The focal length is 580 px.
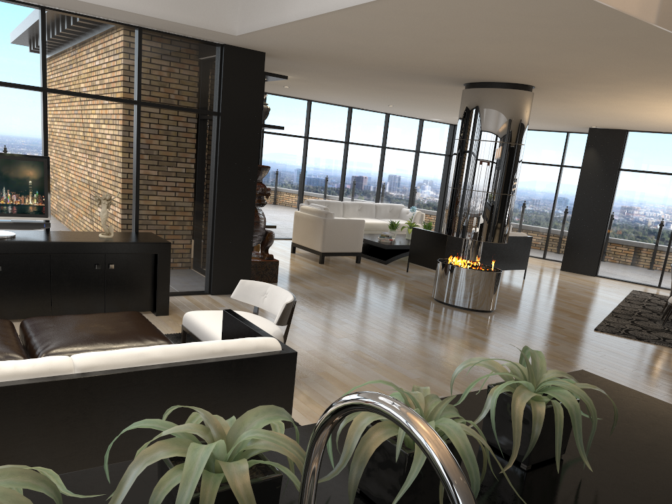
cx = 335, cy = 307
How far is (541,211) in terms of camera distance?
12802 mm

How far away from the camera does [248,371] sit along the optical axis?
9.01ft

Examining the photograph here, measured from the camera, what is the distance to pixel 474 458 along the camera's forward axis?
0.99m

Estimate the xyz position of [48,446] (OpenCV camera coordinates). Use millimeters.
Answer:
(-1150, 556, 2314)

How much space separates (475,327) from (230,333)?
12.7 feet

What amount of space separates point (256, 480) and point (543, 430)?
713mm

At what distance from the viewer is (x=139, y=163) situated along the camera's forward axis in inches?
236

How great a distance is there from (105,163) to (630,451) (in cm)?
567

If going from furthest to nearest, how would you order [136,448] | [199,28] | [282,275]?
1. [282,275]
2. [199,28]
3. [136,448]

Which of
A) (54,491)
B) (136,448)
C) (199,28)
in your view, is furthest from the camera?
(199,28)

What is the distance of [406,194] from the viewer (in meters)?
13.3

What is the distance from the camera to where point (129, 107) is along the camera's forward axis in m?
5.84

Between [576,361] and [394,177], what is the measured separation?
810 centimetres

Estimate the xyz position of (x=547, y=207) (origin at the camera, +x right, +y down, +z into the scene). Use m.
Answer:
(4.65, -2.19, 12.72)

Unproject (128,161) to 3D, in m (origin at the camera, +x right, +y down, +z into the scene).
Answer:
(-2.14, -1.51, 5.97)

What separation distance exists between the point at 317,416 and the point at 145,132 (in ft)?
12.4

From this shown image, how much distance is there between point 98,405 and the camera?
2.38 m

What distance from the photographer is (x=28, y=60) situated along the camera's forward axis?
526 cm

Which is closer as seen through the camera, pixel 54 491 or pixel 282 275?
pixel 54 491

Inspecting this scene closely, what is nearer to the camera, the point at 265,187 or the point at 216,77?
the point at 216,77

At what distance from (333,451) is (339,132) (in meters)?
11.3

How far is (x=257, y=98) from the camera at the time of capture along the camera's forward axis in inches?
254

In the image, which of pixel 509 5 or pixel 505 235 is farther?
pixel 505 235
